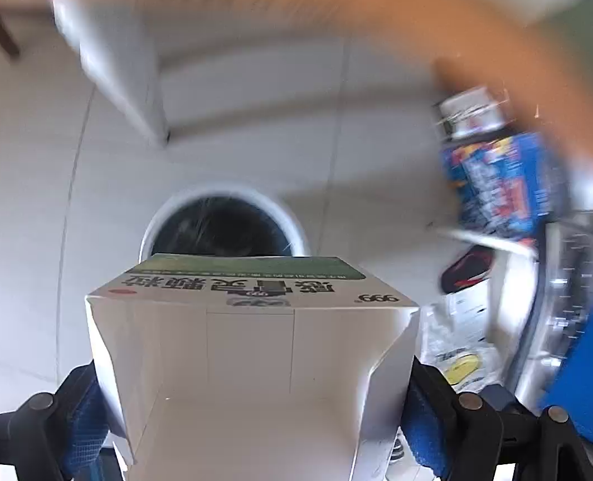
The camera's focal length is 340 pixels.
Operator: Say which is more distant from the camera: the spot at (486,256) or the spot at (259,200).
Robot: The spot at (486,256).
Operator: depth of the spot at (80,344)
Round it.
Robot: 68 cm.
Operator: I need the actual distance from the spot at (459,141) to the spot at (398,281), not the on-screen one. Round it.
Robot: 43 cm.
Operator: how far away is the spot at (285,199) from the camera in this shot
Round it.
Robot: 79 cm.
